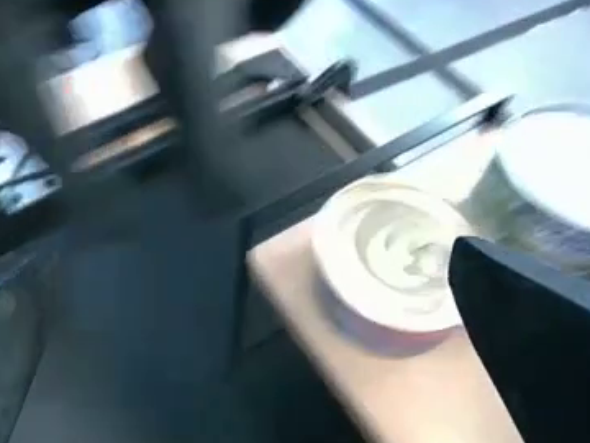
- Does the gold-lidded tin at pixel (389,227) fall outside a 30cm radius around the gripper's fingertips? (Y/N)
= N
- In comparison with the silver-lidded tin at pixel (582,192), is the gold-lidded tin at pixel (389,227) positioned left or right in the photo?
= left
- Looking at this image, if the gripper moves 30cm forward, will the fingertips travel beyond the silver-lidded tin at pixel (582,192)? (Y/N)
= Y
